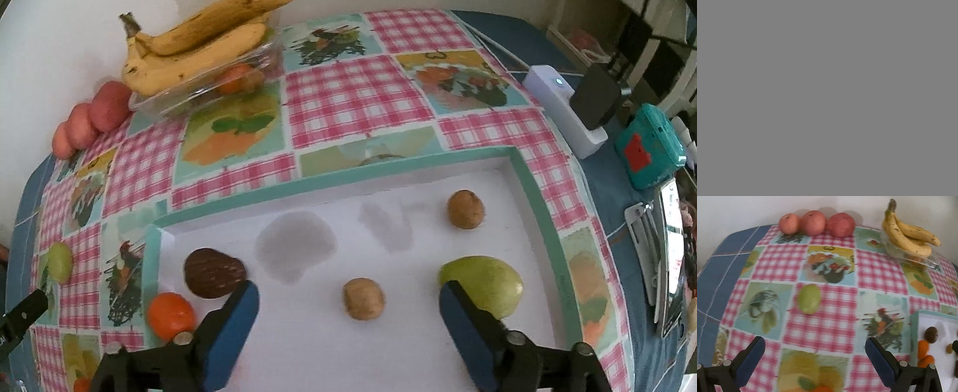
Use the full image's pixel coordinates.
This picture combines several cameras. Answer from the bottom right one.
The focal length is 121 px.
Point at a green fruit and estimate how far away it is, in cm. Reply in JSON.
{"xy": [809, 298], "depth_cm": 18.9}
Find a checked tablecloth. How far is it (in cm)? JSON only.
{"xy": [827, 326], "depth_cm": 20.1}
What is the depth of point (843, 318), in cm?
20.4
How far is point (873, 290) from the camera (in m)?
0.216
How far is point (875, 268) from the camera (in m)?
0.238
